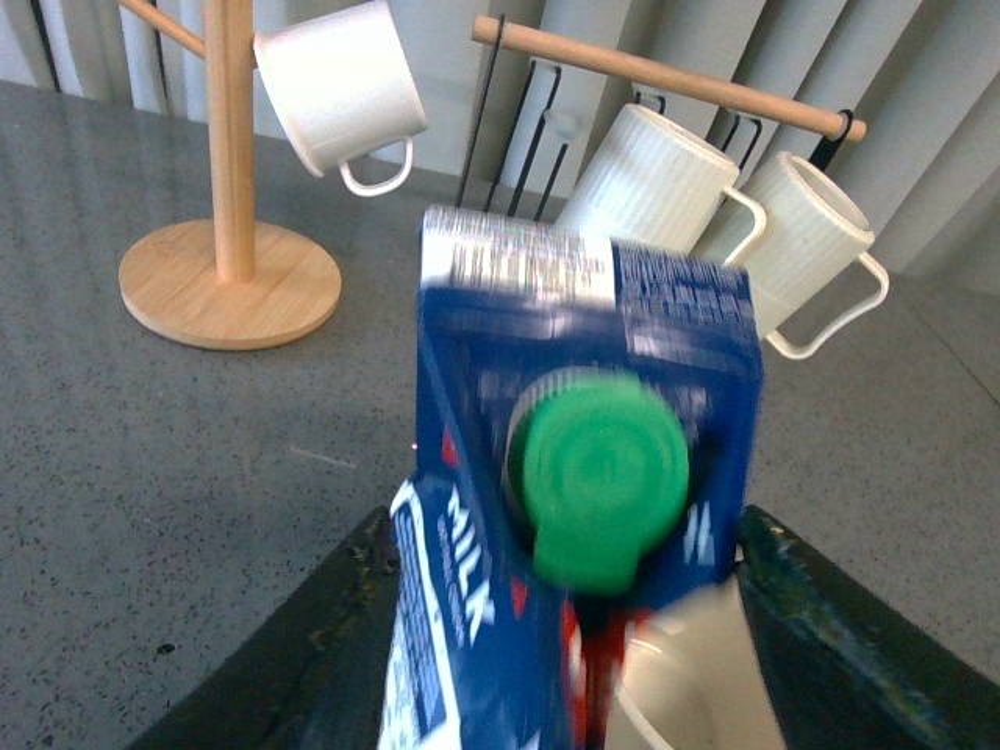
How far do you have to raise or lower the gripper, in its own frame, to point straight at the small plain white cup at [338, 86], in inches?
Up by 1.7 in.
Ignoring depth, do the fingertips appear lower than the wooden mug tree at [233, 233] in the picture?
Yes.
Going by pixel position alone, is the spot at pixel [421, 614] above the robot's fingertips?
No.
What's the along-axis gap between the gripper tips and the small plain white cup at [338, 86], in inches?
9.9 in.
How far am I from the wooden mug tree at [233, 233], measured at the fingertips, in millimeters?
329 mm.
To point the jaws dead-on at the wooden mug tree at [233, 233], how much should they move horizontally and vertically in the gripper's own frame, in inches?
Left by 6.5 in / down by 1.4 in.
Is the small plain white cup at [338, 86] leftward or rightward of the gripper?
Left.
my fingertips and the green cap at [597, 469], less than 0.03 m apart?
Yes.
